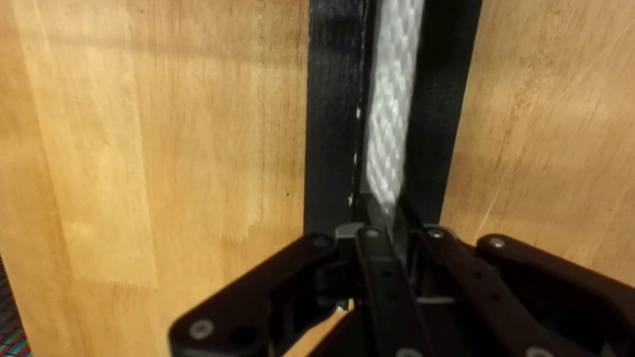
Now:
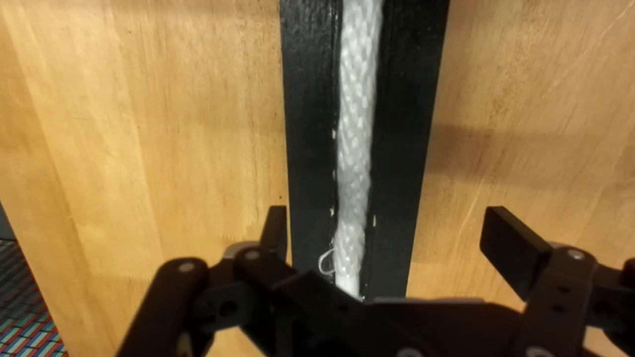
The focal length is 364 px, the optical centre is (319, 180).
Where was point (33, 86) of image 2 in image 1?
[32, 66]
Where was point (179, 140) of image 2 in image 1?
[184, 128]
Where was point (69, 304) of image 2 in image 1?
[44, 312]
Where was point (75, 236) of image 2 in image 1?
[59, 234]
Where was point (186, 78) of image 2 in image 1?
[197, 62]
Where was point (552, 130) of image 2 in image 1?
[574, 127]
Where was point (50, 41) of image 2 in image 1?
[55, 18]
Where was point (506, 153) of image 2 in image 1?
[527, 151]
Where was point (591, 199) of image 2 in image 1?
[612, 202]
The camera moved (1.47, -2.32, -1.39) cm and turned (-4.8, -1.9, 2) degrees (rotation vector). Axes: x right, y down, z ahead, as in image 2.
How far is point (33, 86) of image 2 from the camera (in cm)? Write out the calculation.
In image 1: (32, 66)
Lens distortion: small
With the camera's turn undone = (32, 66) rotated by (4.8, 1.9, -2) degrees = (39, 45)
Disparity in y = 45 - 86 = -41 px
Pixels from centre = 45 - 180 = -135 px
Depth = (focal length · move down - pixels from centre · move ahead) / disparity = (364 · (-2.32) - (-135) · (-1.39)) / (-41) = (-844.48 - 187.65) / (-41) = -1032.13 / (-41) = 25.2 cm
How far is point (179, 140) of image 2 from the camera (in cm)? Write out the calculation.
In image 1: (184, 128)
Lens distortion: small
With the camera's turn undone = (184, 128) rotated by (4.8, 1.9, -2) degrees = (193, 102)
Disparity in y = 102 - 140 = -38 px
Pixels from centre = 102 - 180 = -78 px
Depth = (focal length · move down - pixels from centre · move ahead) / disparity = (364 · (-2.32) - (-78) · (-1.39)) / (-38) = (-844.48 - 108.42) / (-38) = -952.9 / (-38) = 25.1 cm
